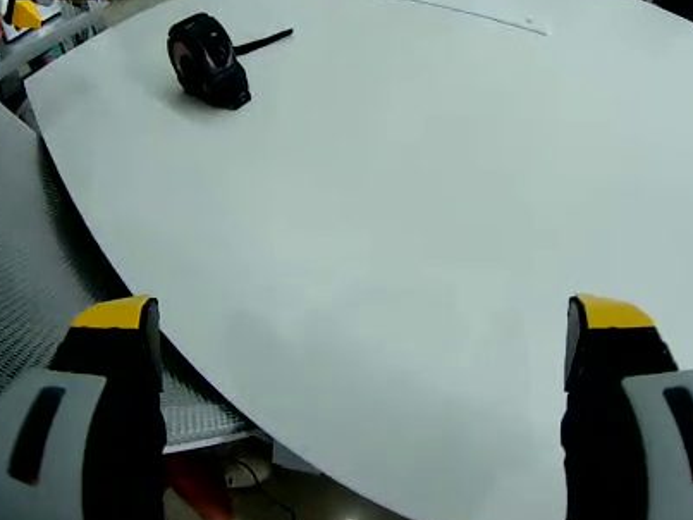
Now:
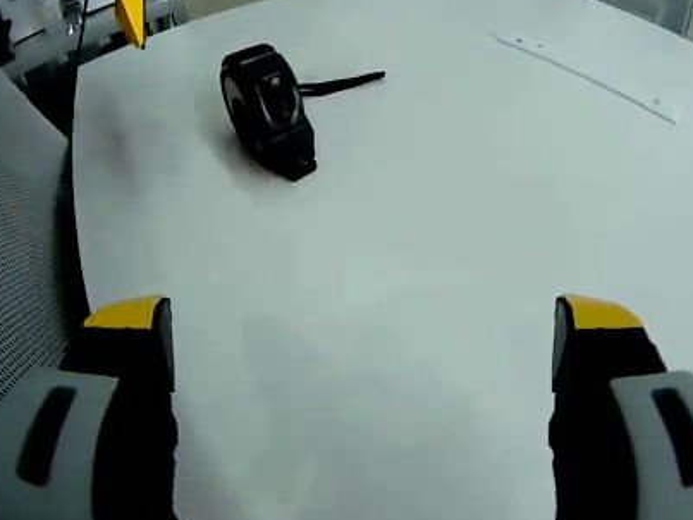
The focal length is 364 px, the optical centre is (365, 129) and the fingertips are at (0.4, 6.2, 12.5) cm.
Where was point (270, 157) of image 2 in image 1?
[214, 94]
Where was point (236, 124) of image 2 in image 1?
[182, 79]
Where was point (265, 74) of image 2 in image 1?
[205, 32]
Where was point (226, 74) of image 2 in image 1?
[173, 40]
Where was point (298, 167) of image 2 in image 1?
[237, 98]
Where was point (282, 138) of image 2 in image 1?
[221, 78]
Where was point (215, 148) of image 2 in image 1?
[165, 101]
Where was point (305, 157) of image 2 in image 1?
[241, 90]
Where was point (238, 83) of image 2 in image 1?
[185, 43]
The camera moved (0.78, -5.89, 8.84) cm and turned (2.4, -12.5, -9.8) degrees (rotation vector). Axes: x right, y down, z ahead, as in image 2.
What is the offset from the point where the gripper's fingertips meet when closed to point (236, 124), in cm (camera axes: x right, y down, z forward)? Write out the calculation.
Same point in image 1: (182, 79)
Lens distortion: too large to triangulate
Depth by eye ≈ 30.1 cm
Right of the camera ≈ -11.2 cm
Down from the camera ≈ -0.4 cm
From the fingertips = (right, down, depth) - fingertips = (-11.2, -0.4, 30.1) - (0.4, 6.2, 12.5) = (-11.6, -6.6, 17.6) cm
Would the fingertips close on that exact spot? no
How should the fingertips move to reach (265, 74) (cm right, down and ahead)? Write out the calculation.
Same point in image 1: (205, 32)
Lens distortion: too large to triangulate
Depth by eye ≈ 25.6 cm
Right of the camera ≈ -7.3 cm
Down from the camera ≈ -4.0 cm
From the fingertips = (right, down, depth) - fingertips = (-7.3, -4.0, 25.6) - (0.4, 6.2, 12.5) = (-7.7, -10.2, 13.1) cm
Would the fingertips close on that exact spot? no
